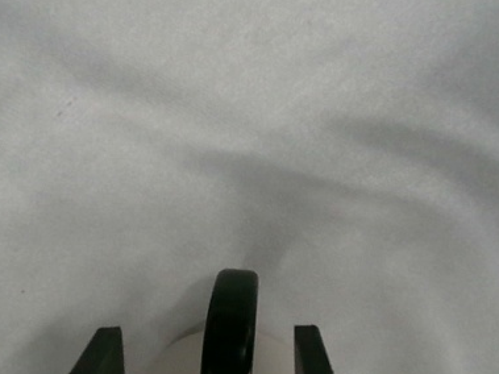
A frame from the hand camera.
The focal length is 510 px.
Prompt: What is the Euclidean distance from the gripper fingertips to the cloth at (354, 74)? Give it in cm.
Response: around 11.8 cm

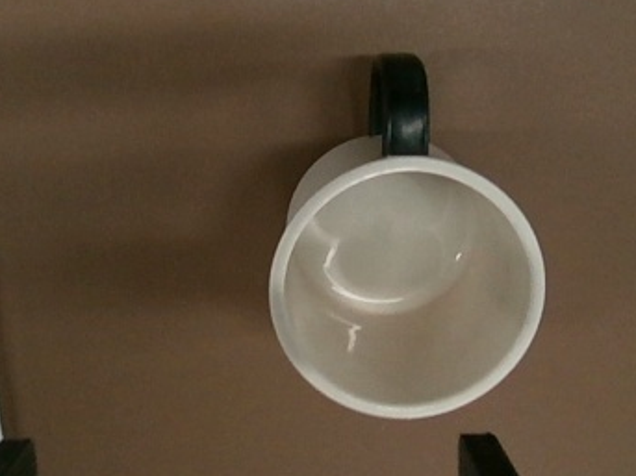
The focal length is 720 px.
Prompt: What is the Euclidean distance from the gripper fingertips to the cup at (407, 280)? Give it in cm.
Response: around 17.9 cm

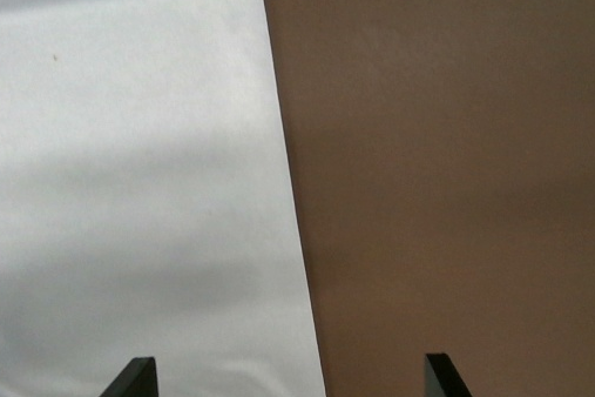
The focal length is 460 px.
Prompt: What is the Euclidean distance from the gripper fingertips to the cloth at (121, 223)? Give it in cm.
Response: around 22.5 cm

